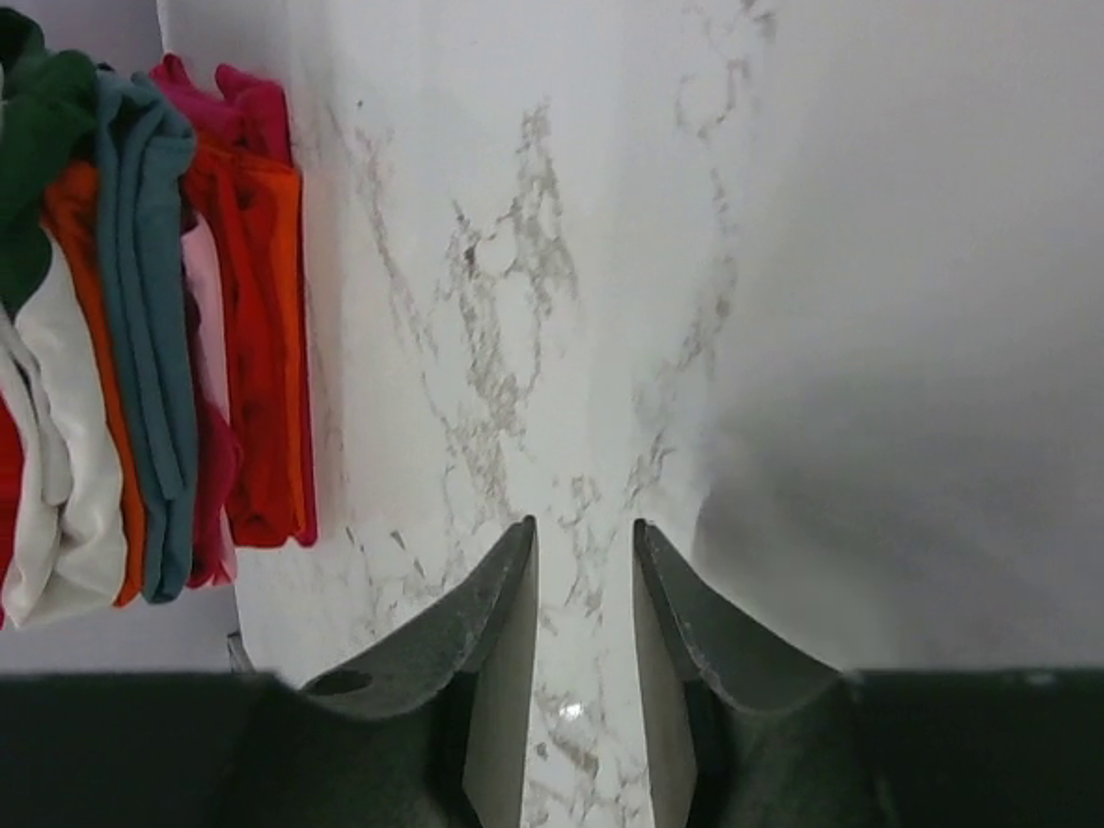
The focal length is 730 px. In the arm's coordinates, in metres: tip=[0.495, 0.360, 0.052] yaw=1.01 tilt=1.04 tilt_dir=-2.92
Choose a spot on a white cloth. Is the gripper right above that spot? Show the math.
White cloth: pixel (64, 575)
Where the gripper would land: (685, 510)
Gap right in the picture ≈ -0.262 m
Gap up in the picture ≈ -0.069 m
Picture right, in the arm's axes = (cos(yaw), sin(yaw)) = (cos(1.01), sin(1.01)) = (0.532, 0.847)
Picture up, in the arm's axes = (-sin(yaw), cos(yaw)) = (-0.847, 0.532)
Move = gap right × picture right + gap up × picture up = -0.262 × (0.532, 0.847) + (-0.069) × (-0.847, 0.532) = (-0.081, -0.259) m
Target = tip + move = (0.495, 0.360) + (-0.081, -0.259) = (0.414, 0.101) m
Length of the move = √((-0.081)² + (-0.259)²) = 0.271 m
Lined up (within 0.02 m)? 0.271 ≥ 0.02, so no
